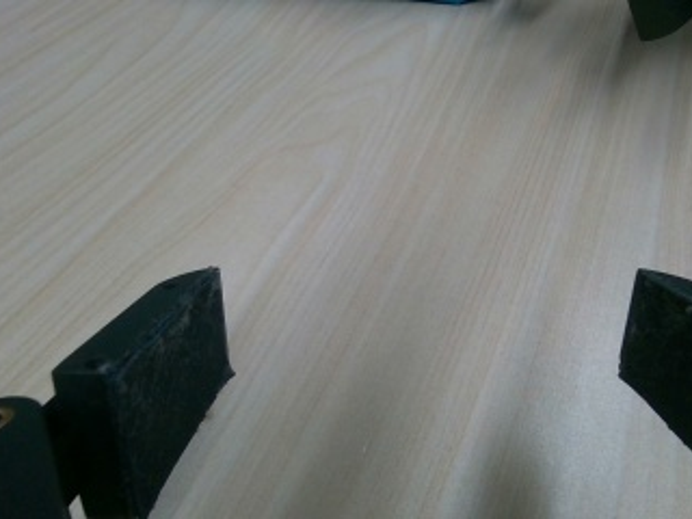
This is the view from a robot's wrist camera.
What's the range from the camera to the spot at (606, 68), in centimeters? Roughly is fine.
22 cm
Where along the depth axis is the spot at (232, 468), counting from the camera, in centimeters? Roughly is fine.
13 cm
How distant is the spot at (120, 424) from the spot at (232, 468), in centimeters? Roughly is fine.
7 cm
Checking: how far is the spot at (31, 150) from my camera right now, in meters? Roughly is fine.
0.20 m
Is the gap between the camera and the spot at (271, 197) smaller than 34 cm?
yep
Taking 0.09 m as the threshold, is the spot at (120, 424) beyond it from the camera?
nope
